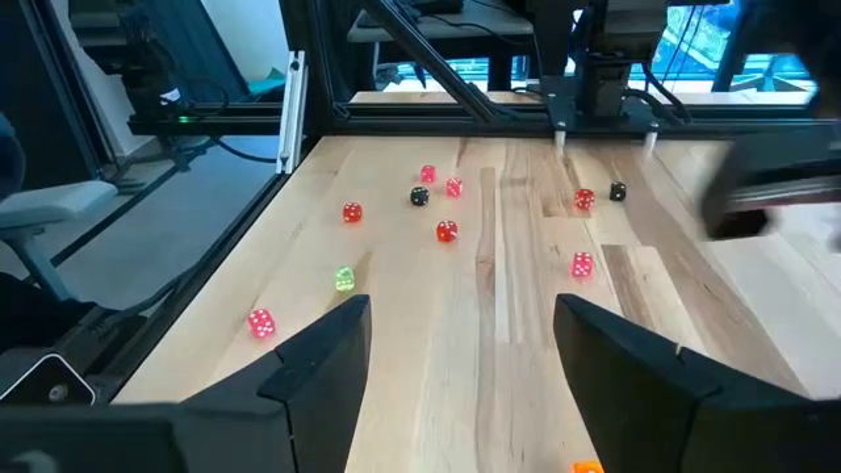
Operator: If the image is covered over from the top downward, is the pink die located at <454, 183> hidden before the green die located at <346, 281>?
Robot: yes
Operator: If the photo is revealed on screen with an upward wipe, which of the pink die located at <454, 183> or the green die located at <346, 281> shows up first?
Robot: the green die
